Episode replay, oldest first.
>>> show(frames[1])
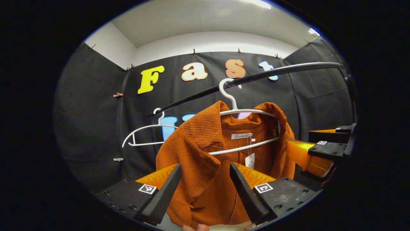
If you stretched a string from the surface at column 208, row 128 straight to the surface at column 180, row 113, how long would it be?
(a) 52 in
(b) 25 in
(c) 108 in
b
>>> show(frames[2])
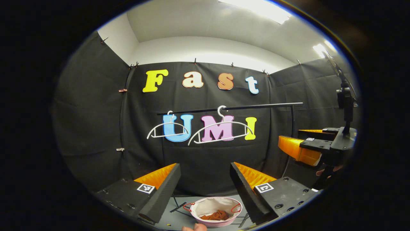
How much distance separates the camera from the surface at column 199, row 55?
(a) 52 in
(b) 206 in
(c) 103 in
a
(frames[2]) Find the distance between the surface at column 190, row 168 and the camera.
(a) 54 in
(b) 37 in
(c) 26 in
b
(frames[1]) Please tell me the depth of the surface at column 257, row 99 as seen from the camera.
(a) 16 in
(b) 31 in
b
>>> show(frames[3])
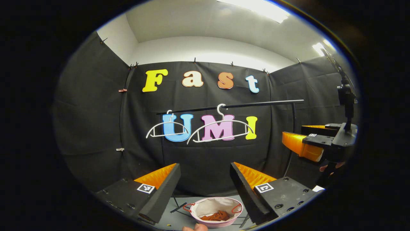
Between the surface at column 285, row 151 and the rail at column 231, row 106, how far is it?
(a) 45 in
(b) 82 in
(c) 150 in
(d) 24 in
a
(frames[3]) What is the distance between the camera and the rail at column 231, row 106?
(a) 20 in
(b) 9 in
a
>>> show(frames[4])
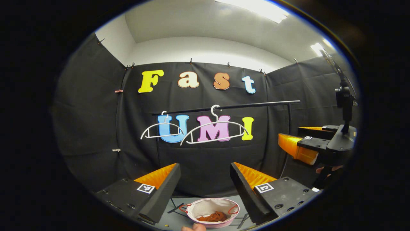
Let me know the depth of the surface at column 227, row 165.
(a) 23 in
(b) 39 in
b
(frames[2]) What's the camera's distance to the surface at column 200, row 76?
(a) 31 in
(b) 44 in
b
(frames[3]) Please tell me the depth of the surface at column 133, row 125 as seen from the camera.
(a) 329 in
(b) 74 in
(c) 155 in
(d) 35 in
d
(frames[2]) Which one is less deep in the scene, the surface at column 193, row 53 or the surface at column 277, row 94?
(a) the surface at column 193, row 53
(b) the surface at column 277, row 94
b
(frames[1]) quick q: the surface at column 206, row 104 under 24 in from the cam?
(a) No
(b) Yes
a
